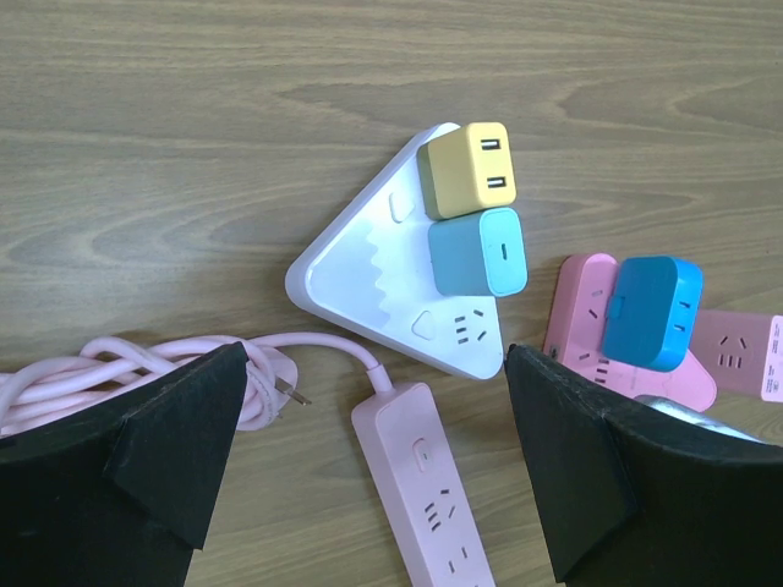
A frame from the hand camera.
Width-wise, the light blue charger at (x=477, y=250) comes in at 0.05 m.
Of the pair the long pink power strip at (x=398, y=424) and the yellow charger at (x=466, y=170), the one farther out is the long pink power strip.
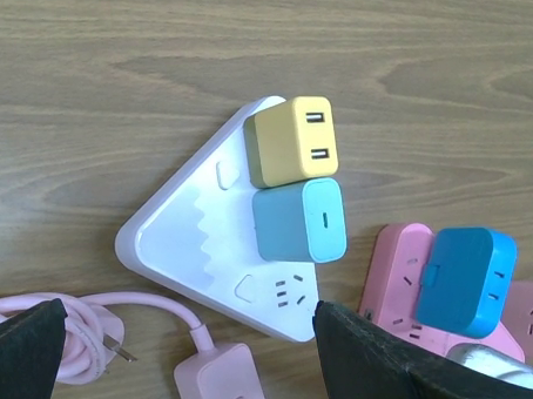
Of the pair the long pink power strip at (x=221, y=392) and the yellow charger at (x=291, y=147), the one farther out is the long pink power strip.
